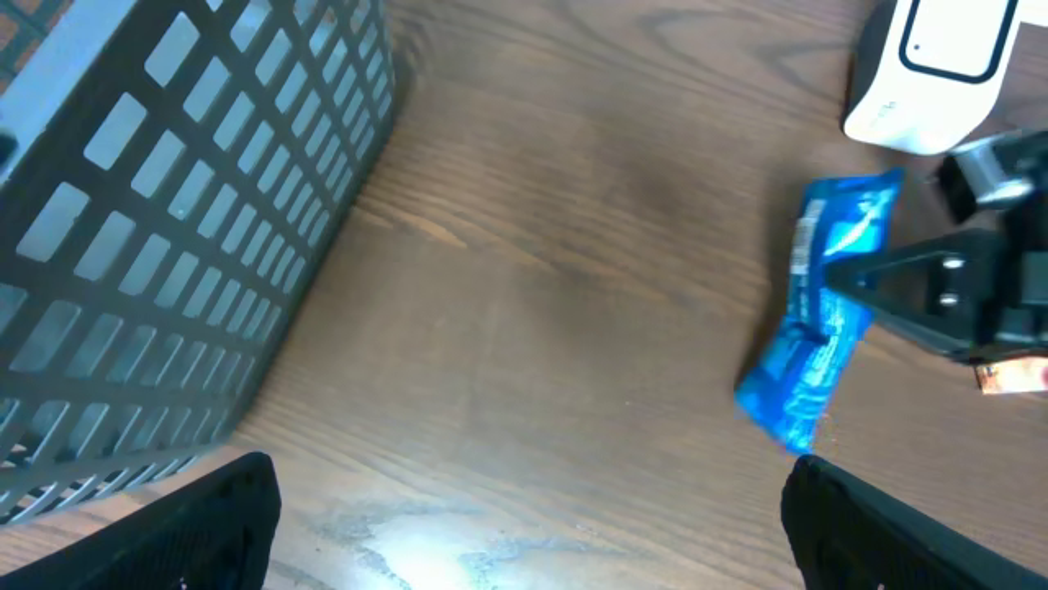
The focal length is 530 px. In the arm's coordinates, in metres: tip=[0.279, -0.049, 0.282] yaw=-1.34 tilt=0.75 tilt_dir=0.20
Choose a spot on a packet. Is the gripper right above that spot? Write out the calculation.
Packet: at (819, 312)
Going straight down, the gripper lands at: (511, 462)
Gap right in the image ≈ 0.195 m
Gap up in the image ≈ 0.095 m
Image right, in the arm's axes = (cos(yaw), sin(yaw)) = (cos(-1.34), sin(-1.34)) = (0.229, -0.973)
Image up, in the arm's axes = (-sin(yaw), cos(yaw)) = (0.973, 0.229)
Move = gap right × image right + gap up × image up = 0.195 × (0.229, -0.973) + 0.095 × (0.973, 0.229) = (0.137, -0.168) m
New position = tip + move = (0.279, -0.049) + (0.137, -0.168) = (0.416, -0.217) m
Length of the move = √(0.137² + (-0.168)²) = 0.217 m
Lined up (within 0.02 m)? 0.217 ≥ 0.02, so no
